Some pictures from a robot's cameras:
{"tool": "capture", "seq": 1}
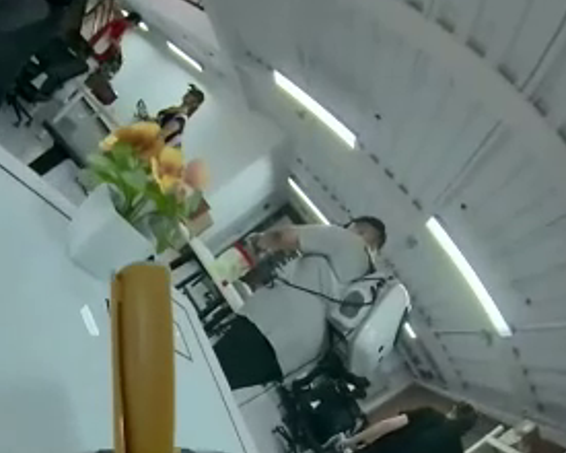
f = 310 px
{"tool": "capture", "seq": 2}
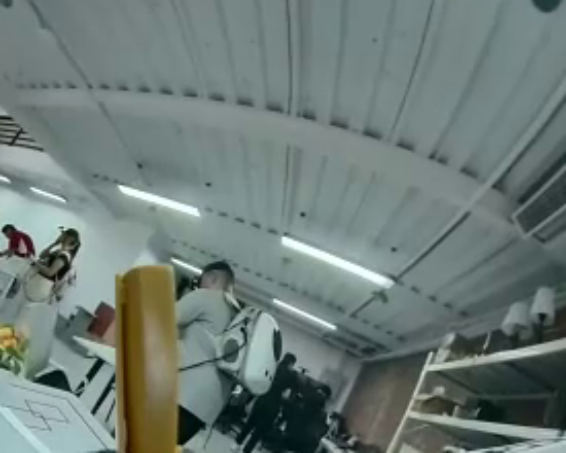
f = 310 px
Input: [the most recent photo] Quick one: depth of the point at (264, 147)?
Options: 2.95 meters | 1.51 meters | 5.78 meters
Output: 2.95 meters
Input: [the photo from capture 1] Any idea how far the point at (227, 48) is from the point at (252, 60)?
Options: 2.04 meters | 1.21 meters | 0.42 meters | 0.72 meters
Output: 0.42 meters
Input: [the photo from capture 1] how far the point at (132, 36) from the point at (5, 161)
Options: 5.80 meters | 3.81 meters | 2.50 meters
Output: 5.80 meters
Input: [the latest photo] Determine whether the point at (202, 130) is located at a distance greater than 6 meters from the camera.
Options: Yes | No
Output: No
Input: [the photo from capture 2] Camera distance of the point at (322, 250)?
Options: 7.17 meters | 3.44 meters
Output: 3.44 meters
